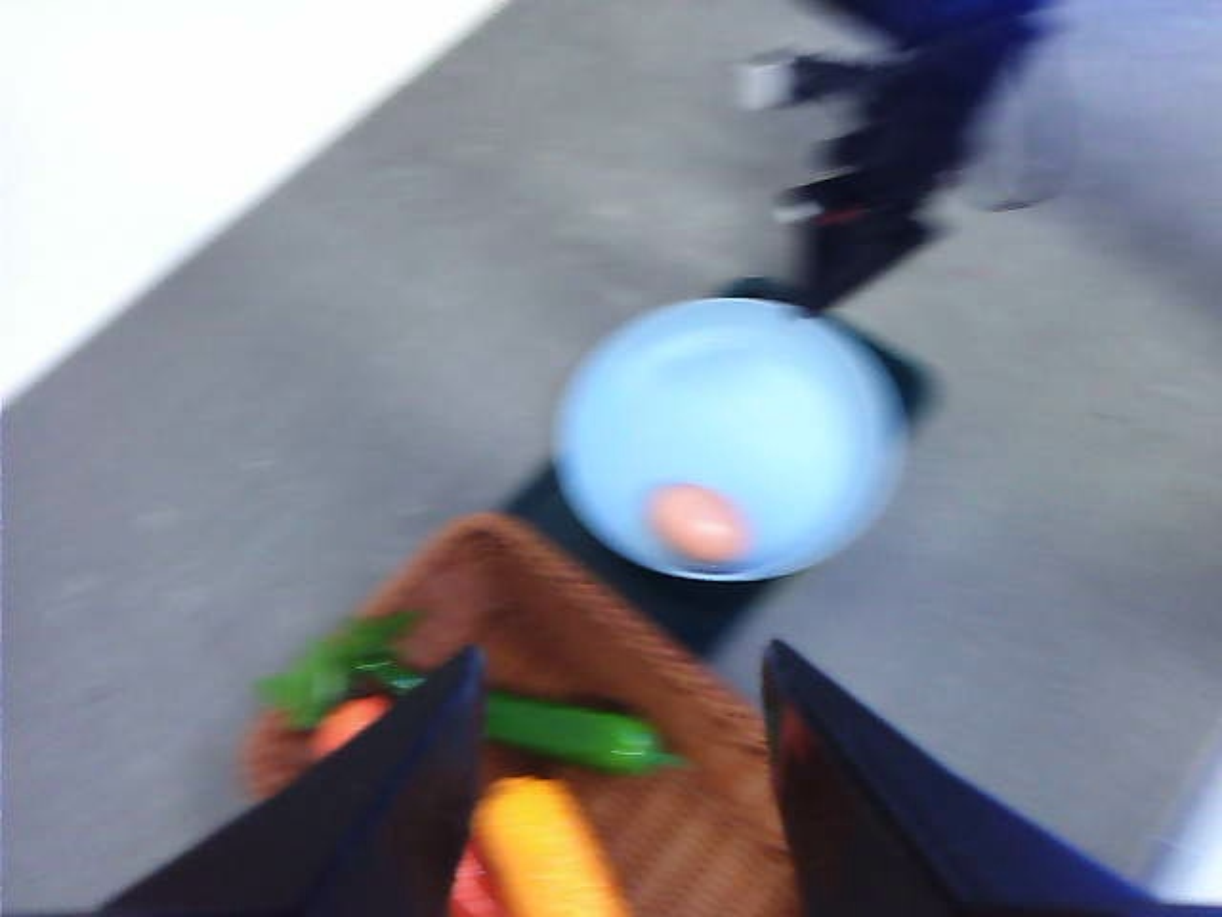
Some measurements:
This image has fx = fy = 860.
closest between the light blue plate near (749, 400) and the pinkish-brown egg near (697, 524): the pinkish-brown egg
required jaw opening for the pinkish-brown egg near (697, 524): 41mm
